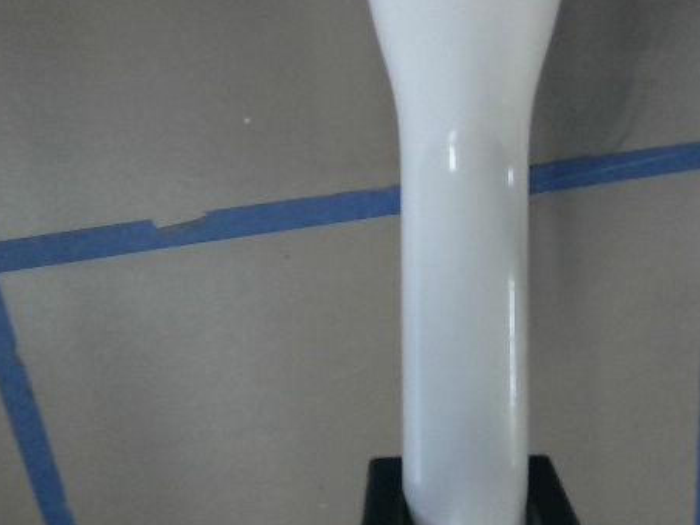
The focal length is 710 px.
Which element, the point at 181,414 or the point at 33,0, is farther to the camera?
the point at 181,414

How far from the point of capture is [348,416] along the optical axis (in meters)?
0.260

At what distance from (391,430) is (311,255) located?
75 mm

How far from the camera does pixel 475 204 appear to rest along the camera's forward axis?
12.2 cm

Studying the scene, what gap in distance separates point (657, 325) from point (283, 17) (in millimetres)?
172

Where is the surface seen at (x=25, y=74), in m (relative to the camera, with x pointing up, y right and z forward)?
(0.054, -0.093, 0.211)

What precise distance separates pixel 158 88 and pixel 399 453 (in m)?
0.153

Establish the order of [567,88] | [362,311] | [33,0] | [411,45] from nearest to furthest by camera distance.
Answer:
[411,45], [33,0], [567,88], [362,311]

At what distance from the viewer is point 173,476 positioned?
0.263 metres

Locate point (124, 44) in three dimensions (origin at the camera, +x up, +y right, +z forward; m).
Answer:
(0.063, -0.065, 0.210)

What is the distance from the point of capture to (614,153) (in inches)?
9.21

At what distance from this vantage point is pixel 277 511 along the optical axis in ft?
0.894

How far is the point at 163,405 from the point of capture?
252 millimetres

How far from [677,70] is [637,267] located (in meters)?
0.070

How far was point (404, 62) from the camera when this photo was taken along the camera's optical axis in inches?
4.83

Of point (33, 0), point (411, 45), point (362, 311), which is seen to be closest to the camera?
point (411, 45)

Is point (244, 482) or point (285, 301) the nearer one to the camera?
point (285, 301)

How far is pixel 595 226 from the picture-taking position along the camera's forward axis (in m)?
0.243

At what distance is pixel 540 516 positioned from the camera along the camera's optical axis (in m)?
0.131

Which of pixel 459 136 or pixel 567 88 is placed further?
pixel 567 88

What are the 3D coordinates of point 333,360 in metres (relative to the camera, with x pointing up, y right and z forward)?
(-0.034, -0.006, 0.252)

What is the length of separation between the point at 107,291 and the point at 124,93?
0.208 ft
